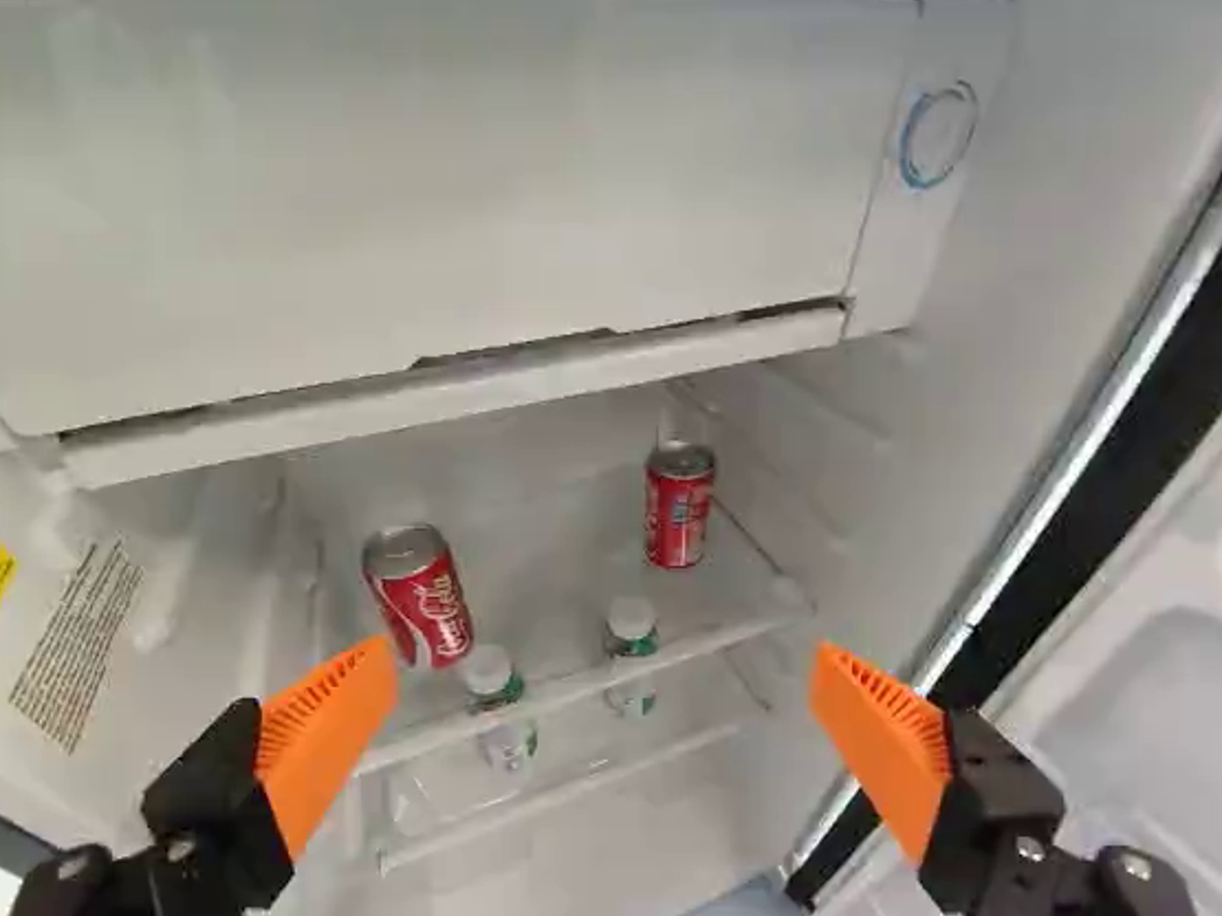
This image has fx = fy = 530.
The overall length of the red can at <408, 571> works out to 0.109 metres.
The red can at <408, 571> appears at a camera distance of 0.341 metres.
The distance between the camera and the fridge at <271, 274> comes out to 0.163 metres.
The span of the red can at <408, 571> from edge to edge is 0.052 metres.
